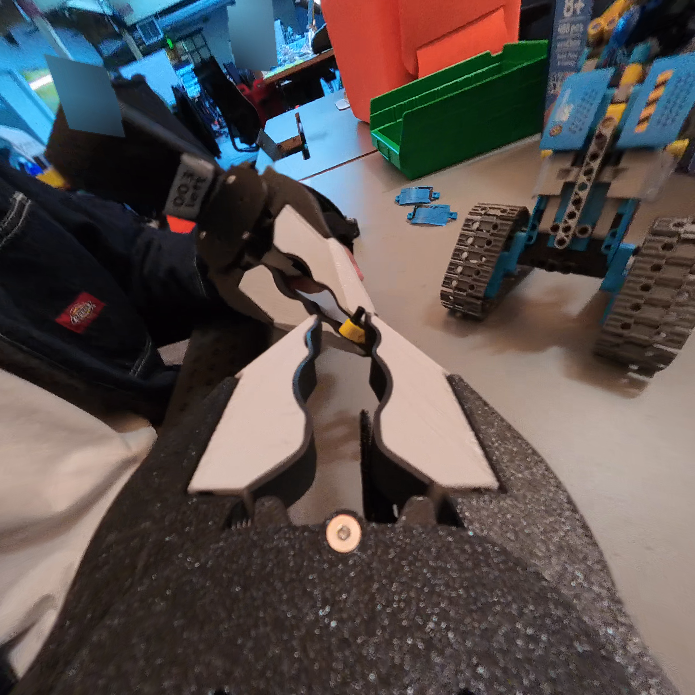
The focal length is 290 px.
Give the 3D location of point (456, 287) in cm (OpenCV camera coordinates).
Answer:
(9.5, -5.3, 25.6)

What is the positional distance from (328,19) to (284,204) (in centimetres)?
92.3

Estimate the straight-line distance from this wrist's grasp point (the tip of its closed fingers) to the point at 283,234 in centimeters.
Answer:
7.5

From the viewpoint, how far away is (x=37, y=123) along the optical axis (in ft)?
14.253

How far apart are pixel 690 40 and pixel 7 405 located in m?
0.509

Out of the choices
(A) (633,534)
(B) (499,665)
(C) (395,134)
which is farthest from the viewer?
(C) (395,134)

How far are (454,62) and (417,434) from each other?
80.4cm

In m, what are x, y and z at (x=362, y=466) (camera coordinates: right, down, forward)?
(0.011, 0.087, 0.214)

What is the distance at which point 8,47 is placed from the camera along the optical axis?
4.089 meters

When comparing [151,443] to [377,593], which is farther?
[151,443]

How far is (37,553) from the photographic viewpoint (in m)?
0.234

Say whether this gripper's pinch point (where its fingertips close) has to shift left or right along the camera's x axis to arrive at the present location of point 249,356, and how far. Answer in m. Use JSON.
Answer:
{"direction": "left", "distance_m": 0.101}

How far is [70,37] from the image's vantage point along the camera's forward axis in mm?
4296

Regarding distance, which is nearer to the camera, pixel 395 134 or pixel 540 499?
pixel 540 499

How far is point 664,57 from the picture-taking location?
0.552ft

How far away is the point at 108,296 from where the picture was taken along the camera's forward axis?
1.035 feet

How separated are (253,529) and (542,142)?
0.257m

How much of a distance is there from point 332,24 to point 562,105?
2.869ft

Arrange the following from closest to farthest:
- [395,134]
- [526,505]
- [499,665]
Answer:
[499,665] → [526,505] → [395,134]

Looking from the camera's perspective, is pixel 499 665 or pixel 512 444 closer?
pixel 499 665

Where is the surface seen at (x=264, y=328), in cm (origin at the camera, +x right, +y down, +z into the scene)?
(-9.8, -2.2, 34.5)

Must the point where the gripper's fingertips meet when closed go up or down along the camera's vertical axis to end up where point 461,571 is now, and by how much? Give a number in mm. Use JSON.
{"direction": "down", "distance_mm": 51}

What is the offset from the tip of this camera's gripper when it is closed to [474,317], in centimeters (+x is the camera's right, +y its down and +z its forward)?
(12.1, -1.4, 12.5)

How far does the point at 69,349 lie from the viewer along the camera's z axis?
0.249 m

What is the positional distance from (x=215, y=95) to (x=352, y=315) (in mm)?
3427

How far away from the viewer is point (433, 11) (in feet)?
1.710

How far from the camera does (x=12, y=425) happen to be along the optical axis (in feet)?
0.752
